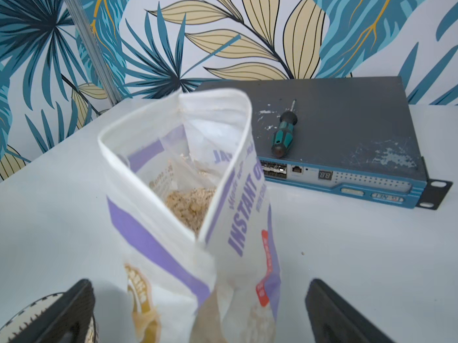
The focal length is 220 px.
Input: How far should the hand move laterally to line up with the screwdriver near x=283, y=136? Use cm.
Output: That's 11.8 cm to the right.
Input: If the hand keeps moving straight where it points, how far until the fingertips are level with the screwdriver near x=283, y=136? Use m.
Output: The screwdriver near x=283, y=136: 0.235 m.
